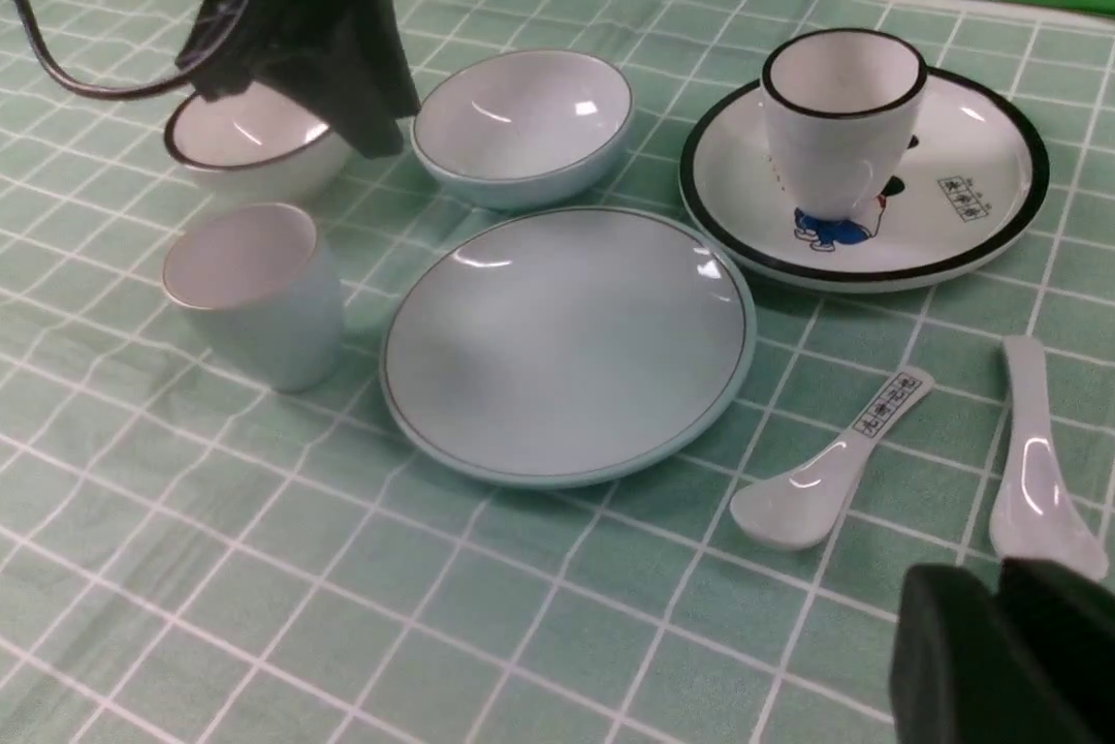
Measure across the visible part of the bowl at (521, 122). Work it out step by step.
True span ~ 12.5 cm
Opposite edges: (417, 156), (633, 102)
Span in the image = sqrt((633 - 417)**2 + (156 - 102)**2) = 223 px
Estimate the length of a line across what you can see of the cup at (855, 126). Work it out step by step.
True span ~ 7.3 cm
Opposite edges: (762, 104), (909, 140)
Span in the image = sqrt((909 - 762)**2 + (140 - 104)**2) = 151 px
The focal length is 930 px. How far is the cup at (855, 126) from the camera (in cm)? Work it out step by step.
Depth = focal length * true span / span in the image = 930 * 7.3 / 151 = 45.0 cm
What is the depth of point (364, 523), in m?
0.416
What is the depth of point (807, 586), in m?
0.375
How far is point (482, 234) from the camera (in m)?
0.502
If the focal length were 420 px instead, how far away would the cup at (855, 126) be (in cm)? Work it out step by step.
Depth = focal length * true span / span in the image = 420 * 7.3 / 151 = 20.3 cm
